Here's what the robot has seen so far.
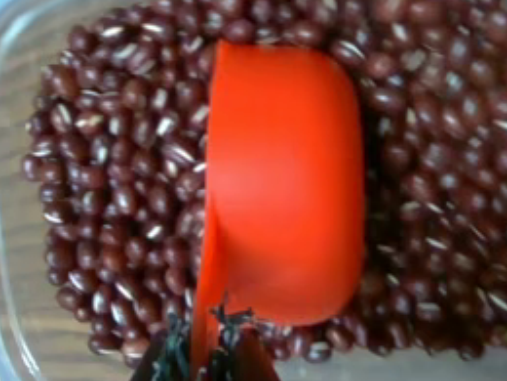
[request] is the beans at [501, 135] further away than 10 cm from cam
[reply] Yes.
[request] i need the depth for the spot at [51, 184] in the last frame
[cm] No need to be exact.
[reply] 15 cm.
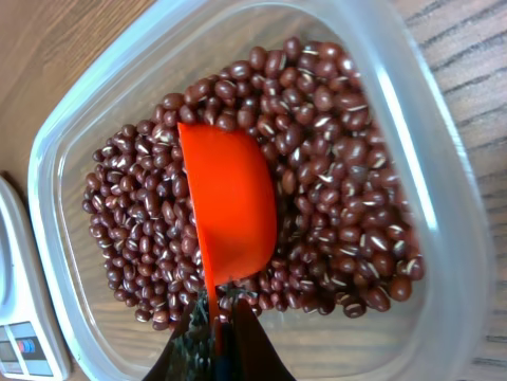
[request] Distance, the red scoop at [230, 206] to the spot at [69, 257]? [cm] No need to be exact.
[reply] 24 cm.
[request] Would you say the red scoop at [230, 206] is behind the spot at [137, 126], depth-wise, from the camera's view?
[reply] No.
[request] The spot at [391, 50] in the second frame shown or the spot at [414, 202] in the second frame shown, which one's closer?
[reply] The spot at [414, 202] in the second frame shown.
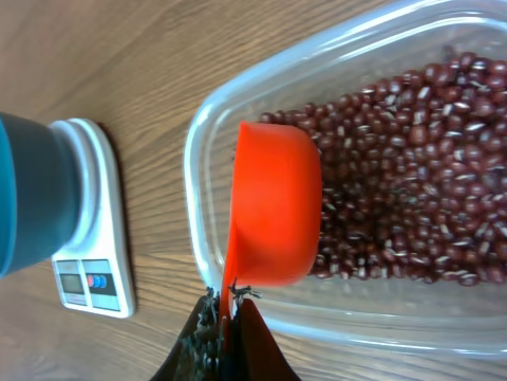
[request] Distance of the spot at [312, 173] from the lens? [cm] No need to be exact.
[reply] 11 cm.
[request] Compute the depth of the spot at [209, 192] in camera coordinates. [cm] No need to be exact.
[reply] 18 cm.
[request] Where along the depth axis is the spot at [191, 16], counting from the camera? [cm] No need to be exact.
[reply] 28 cm.
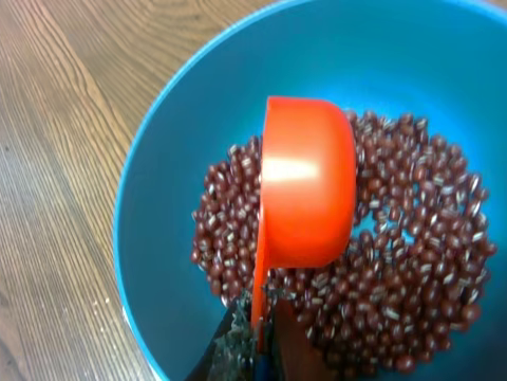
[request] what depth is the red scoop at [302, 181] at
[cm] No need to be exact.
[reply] 10 cm.
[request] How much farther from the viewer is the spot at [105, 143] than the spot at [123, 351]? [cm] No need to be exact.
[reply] 7 cm.
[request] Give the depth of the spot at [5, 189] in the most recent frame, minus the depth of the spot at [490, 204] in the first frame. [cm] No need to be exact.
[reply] 20 cm.
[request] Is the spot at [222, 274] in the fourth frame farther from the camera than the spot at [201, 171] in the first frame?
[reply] Yes.
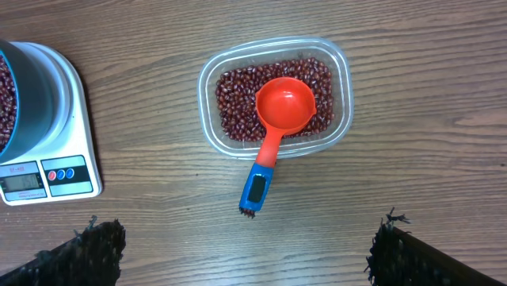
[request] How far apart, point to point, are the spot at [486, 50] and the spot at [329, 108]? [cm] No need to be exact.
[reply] 21 cm.
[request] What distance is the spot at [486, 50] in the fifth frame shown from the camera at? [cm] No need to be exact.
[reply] 31 cm.
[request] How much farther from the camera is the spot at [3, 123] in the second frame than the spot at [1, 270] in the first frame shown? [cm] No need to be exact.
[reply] 18 cm.
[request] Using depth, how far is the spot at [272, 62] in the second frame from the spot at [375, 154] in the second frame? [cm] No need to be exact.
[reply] 4 cm.
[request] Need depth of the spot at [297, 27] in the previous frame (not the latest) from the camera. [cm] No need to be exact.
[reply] 15 cm.
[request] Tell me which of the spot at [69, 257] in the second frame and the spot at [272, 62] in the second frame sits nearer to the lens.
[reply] The spot at [272, 62] in the second frame.
